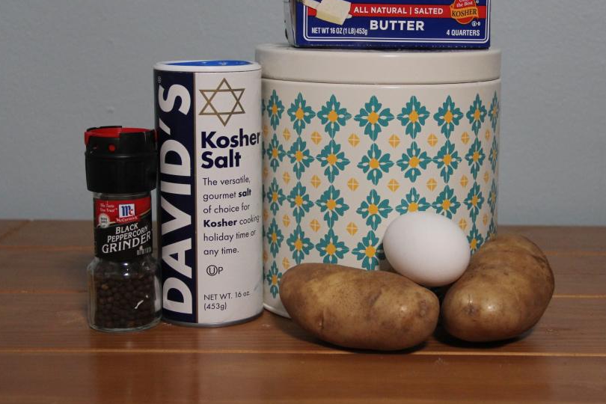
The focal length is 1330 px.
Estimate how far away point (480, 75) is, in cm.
84.7
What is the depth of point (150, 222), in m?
0.819
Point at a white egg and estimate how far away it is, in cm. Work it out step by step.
Pixel: (426, 248)
Endpoints: (385, 231), (467, 265)
Apparent size = √((467 − 385)² + (265 − 231)²) = 89 px
Actual size ≈ 5.3 cm
Distance from the camera = focal length × actual size ÷ apparent size = 1330 × 5.3 ÷ 89 = 79.2 cm
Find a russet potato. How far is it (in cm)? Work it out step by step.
Pixel: (359, 307)
Endpoints: (280, 290), (435, 322)
Apparent size = √((435 − 280)² + (322 − 290)²) = 158 px
Actual size ≈ 9.4 cm
Distance from the camera = focal length × actual size ÷ apparent size = 1330 × 9.4 ÷ 158 = 79.1 cm
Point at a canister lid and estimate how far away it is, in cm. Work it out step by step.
Pixel: (376, 66)
Endpoints: (255, 59), (497, 68)
Apparent size = √((497 − 255)² + (68 − 59)²) = 242 px
Actual size ≈ 15.1 cm
Distance from the camera = focal length × actual size ÷ apparent size = 1330 × 15.1 ÷ 242 = 83.0 cm
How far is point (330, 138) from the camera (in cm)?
82.8
